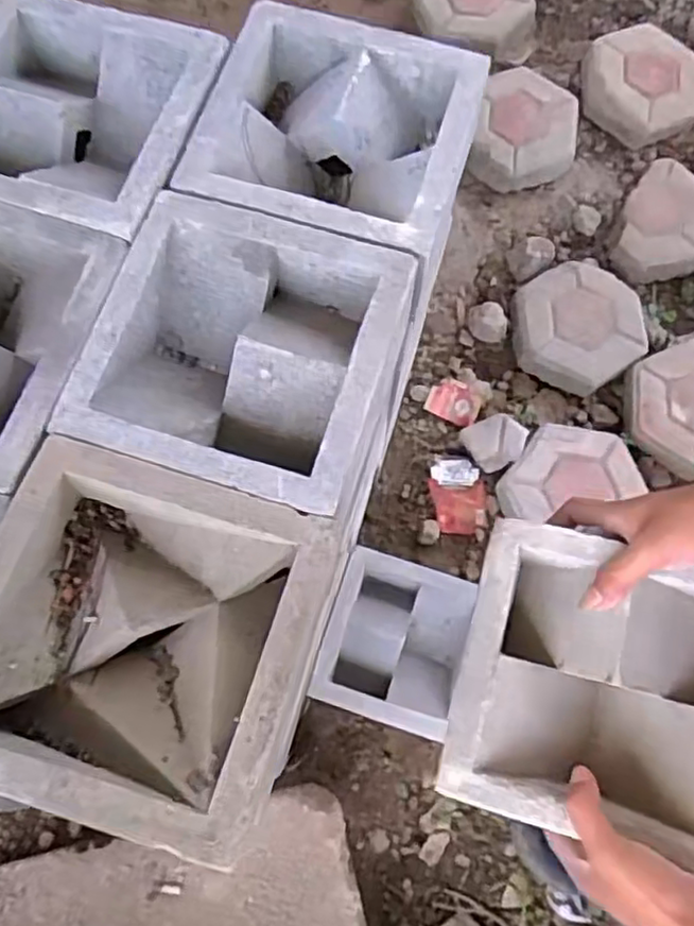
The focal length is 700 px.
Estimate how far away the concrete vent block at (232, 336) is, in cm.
50.2
